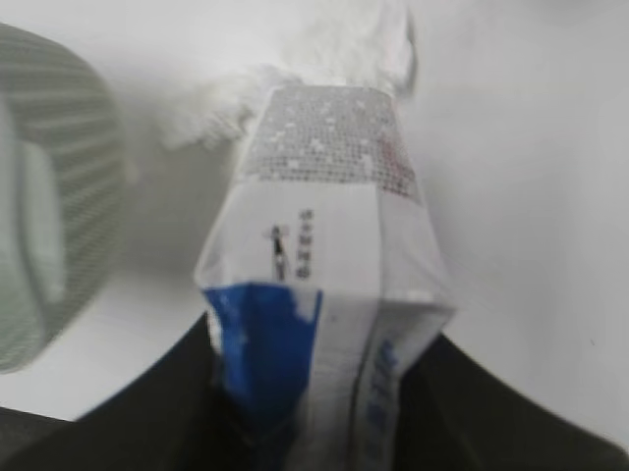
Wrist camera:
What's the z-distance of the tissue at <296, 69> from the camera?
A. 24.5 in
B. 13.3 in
B

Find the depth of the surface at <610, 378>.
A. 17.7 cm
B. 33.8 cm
B

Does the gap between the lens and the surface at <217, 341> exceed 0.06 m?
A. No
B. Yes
B

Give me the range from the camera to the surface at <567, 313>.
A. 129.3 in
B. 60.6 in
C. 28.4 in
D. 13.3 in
D

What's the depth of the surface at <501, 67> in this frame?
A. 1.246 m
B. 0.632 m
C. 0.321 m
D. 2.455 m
C

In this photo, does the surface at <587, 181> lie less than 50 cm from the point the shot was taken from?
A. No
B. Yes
B

